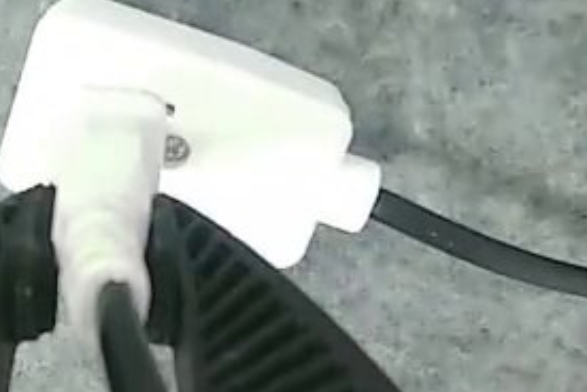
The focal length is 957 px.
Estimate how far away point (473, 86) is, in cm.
15.6
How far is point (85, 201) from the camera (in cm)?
12.7
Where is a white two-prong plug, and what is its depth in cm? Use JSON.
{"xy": [104, 169], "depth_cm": 13.3}
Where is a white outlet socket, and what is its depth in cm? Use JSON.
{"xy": [204, 118], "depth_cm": 14.6}
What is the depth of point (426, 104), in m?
0.158
